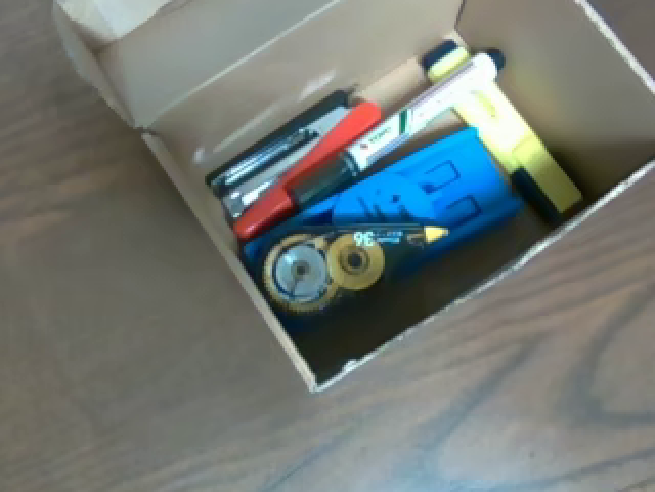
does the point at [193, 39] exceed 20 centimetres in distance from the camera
Yes.
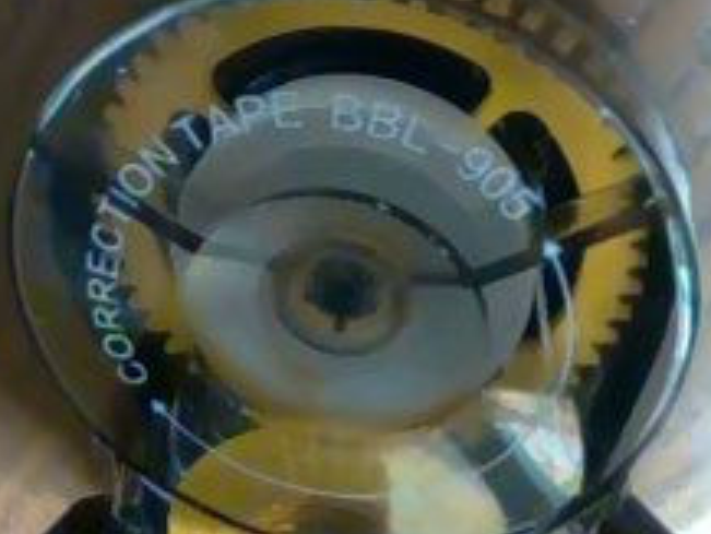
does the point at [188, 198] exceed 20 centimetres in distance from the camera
No.
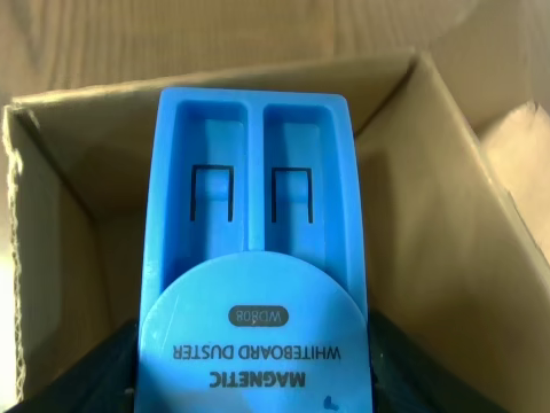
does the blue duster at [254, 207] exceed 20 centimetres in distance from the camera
No.
